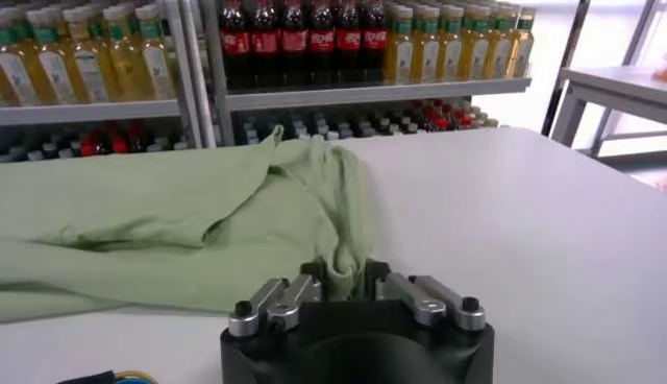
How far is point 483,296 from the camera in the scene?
207mm

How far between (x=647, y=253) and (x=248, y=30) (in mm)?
857

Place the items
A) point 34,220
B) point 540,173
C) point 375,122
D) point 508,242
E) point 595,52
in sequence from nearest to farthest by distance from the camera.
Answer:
point 508,242 → point 34,220 → point 540,173 → point 375,122 → point 595,52

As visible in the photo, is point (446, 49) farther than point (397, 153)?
Yes

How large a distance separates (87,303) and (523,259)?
0.923ft

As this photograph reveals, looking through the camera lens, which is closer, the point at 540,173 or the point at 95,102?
the point at 540,173

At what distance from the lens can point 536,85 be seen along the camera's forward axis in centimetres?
165.7

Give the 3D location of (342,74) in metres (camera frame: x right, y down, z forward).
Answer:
(0.013, -0.325, 0.927)

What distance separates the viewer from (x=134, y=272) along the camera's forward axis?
22.2 centimetres

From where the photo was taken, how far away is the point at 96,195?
31.1 cm

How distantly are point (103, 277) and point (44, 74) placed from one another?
84.4 cm

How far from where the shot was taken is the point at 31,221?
27.7 cm

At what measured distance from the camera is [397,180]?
33.7cm

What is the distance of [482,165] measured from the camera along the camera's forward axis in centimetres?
36.4

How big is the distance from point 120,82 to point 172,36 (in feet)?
0.77

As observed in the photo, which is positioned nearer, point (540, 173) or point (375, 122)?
point (540, 173)

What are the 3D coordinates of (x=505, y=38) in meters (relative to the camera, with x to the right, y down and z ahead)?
(0.471, -0.441, 0.959)

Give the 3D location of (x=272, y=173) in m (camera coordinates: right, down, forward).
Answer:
(-0.063, -0.022, 0.335)

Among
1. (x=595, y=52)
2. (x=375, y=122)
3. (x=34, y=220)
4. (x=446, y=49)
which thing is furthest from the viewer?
(x=595, y=52)

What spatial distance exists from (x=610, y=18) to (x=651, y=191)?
1.90 meters

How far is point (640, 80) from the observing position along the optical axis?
73.8 centimetres

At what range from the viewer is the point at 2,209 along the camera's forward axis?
29.2 centimetres

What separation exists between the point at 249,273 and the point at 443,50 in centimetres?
90.3
